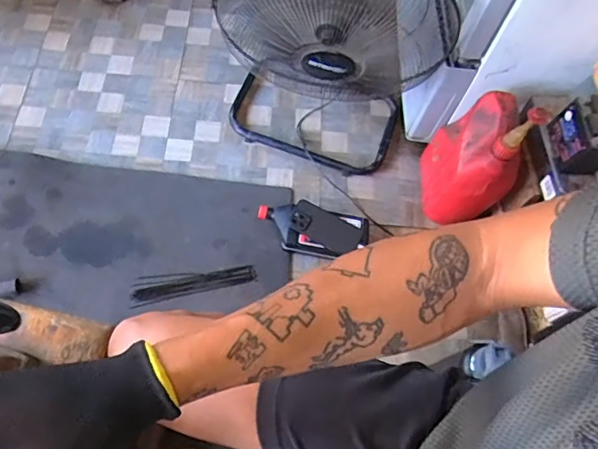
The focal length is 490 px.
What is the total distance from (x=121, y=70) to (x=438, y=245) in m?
1.218

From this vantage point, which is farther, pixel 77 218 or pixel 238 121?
pixel 238 121

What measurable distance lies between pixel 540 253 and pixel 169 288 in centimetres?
89.9

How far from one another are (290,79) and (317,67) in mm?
215

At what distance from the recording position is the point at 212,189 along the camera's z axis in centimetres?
122.7

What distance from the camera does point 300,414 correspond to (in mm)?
498

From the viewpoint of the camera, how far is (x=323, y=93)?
124.8 cm

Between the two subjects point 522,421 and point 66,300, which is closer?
point 522,421

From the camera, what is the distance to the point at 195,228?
1.169 meters

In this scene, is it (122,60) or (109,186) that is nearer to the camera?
(109,186)

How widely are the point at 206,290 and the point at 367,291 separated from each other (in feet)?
2.666

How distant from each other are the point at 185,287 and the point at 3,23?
0.943m

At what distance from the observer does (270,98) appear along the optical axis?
1366mm

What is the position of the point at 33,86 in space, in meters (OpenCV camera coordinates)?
(-0.723, -0.375, 1.287)

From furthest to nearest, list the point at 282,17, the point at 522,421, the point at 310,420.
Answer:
the point at 282,17
the point at 310,420
the point at 522,421

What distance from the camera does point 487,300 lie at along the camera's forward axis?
35.8 centimetres

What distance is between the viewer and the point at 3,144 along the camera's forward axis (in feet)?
3.933

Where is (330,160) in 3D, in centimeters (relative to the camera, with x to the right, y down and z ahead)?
(7.9, -16.6, 128.3)

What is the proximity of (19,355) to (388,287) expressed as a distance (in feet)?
1.417

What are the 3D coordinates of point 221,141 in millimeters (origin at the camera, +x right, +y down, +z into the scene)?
(-205, -219, 1283)

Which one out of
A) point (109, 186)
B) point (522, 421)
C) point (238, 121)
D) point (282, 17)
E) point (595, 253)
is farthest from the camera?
point (238, 121)

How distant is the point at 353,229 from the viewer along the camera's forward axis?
3.778 feet

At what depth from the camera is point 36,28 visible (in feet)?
4.423
